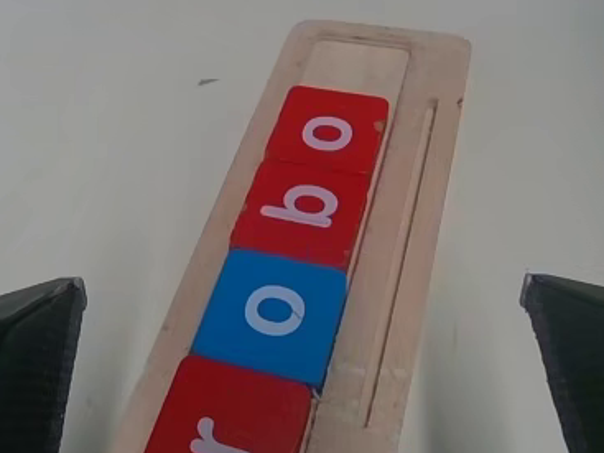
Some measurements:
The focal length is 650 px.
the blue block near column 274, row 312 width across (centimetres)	2.7
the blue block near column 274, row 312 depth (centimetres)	13.6
